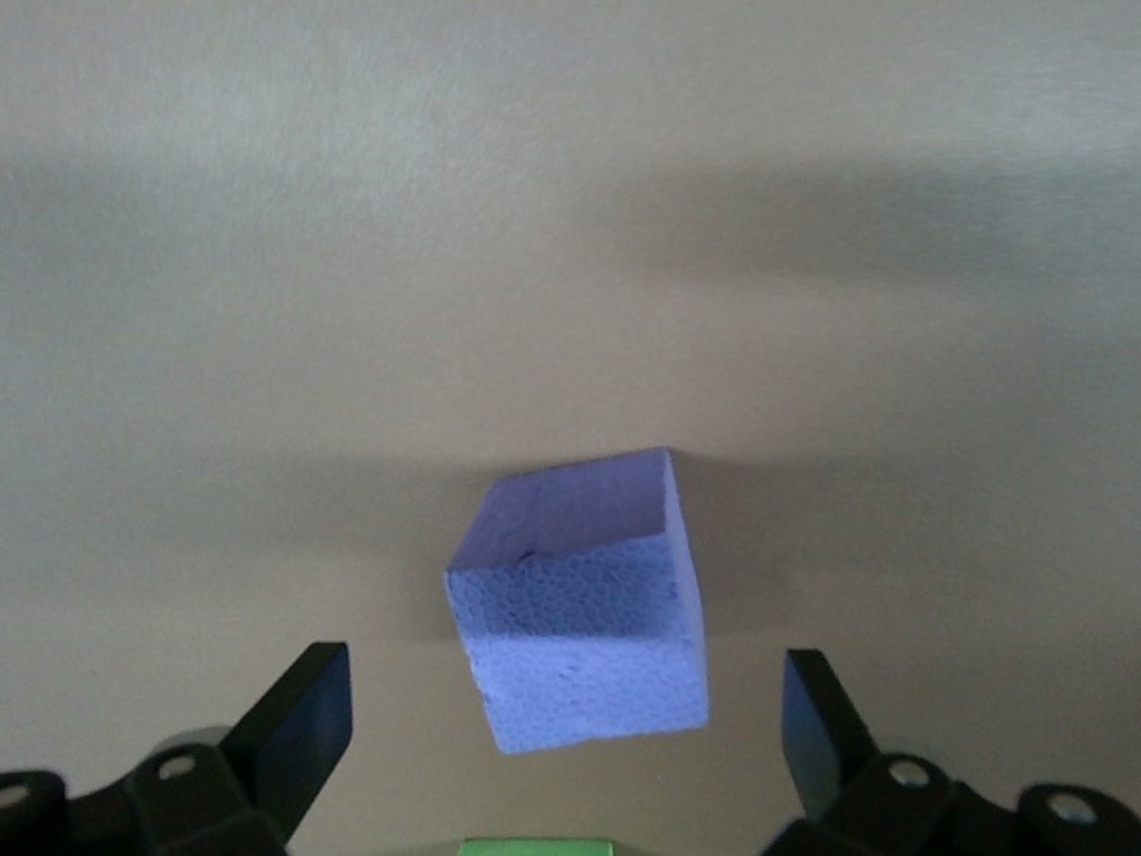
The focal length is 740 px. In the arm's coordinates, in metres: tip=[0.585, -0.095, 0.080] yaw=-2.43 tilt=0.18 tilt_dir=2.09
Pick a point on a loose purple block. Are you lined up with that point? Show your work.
Loose purple block: pixel (580, 609)
Spot straight below the gripper: (577, 623)
Offset right in the image ≈ 0.000 m
Offset up in the image ≈ 0.004 m
Image right, in the arm's axes = (cos(yaw), sin(yaw)) = (cos(-2.43), sin(-2.43)) = (-0.757, -0.653)
Image up, in the arm's axes = (-sin(yaw), cos(yaw)) = (0.653, -0.757)
Move = offset right × image right + offset up × image up = 0.000 × (-0.757, -0.653) + 0.004 × (0.653, -0.757) = (0.003, -0.003) m
Goal = tip + move = (0.585, -0.095) + (0.003, -0.003) = (0.588, -0.098) m
Distance to move = √(0.003² + (-0.003)²) = 0.004 m
Lined up (within 0.02 m)? 0.004 < 0.02, so yes
